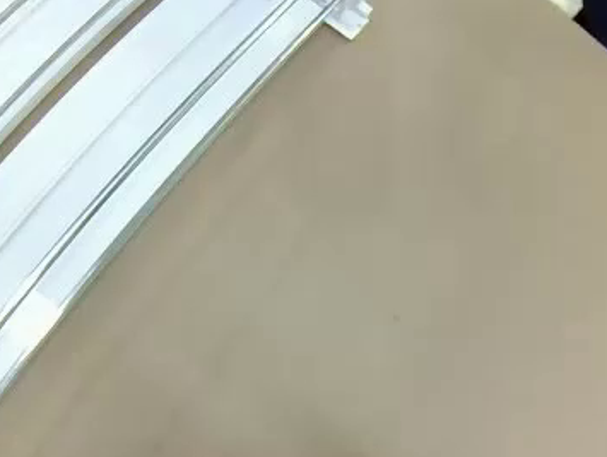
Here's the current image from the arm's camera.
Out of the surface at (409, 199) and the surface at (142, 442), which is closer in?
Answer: surface at (142, 442)
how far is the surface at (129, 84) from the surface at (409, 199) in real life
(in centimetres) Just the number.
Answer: 13.9
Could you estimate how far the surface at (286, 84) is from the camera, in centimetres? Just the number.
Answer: 29.1
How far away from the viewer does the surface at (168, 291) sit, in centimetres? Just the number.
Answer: 25.4
